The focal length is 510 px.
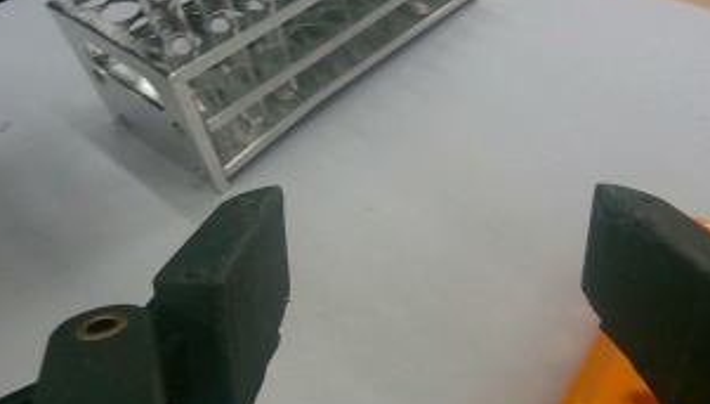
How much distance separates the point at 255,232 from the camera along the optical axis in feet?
0.283

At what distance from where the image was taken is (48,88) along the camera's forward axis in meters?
0.351

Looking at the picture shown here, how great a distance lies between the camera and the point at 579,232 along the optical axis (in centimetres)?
23.5

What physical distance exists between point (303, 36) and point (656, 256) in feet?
0.775

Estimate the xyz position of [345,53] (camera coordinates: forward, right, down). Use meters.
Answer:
(0.307, -0.005, -0.087)

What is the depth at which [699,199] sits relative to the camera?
24.0 cm

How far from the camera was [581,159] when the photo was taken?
0.871 feet

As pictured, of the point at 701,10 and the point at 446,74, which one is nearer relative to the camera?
the point at 446,74

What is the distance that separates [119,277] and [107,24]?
0.385 ft

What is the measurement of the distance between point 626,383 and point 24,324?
24.1cm

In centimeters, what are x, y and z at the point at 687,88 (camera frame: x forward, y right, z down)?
(29.5, 20.1, -6.9)

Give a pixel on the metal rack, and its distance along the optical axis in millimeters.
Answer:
(255,50), 259 millimeters

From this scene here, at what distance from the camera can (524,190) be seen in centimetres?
25.6

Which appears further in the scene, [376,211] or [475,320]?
[376,211]

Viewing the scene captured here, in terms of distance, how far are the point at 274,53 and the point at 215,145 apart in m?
0.056

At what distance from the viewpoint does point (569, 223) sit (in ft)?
0.783

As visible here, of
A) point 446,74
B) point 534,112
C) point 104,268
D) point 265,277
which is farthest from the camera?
point 446,74

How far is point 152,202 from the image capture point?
0.275m
